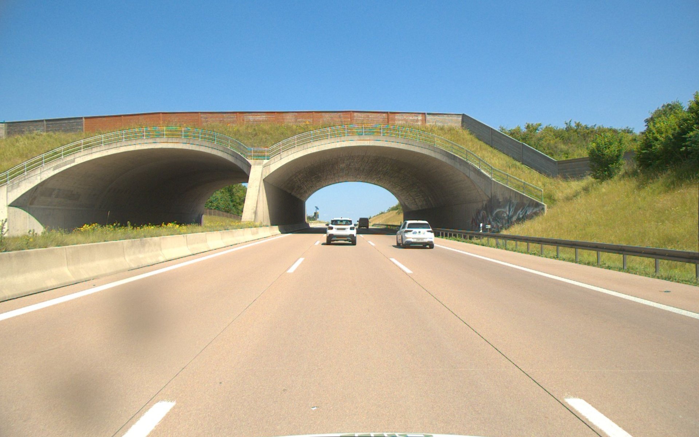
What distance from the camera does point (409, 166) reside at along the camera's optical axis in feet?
232

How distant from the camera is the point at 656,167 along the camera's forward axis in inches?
1486

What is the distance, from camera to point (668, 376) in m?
5.91

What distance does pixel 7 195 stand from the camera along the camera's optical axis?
49.6 metres

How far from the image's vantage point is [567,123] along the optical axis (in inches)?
2473

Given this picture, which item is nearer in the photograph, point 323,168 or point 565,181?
point 565,181

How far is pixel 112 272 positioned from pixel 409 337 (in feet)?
34.6

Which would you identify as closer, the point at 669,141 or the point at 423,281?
the point at 423,281

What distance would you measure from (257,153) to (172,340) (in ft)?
167

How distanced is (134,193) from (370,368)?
75969mm

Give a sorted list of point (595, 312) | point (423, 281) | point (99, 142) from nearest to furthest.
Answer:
1. point (595, 312)
2. point (423, 281)
3. point (99, 142)

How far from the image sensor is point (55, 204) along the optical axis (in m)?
57.3

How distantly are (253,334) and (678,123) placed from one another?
34.0 m

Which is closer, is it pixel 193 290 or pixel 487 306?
pixel 487 306

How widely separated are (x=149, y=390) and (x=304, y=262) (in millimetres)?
15652

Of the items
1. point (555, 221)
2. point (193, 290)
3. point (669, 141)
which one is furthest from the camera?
point (555, 221)

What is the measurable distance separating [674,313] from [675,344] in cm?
292

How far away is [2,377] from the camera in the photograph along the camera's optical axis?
18.5ft

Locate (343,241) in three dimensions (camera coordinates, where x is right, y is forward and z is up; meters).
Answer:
(-0.67, 32.79, -1.42)

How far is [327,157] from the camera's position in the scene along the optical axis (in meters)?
65.1

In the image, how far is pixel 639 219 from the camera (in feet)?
90.7

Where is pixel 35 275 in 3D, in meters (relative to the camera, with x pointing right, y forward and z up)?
(-6.48, 11.89, -1.17)

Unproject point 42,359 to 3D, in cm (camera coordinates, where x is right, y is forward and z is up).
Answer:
(-340, 640, -150)
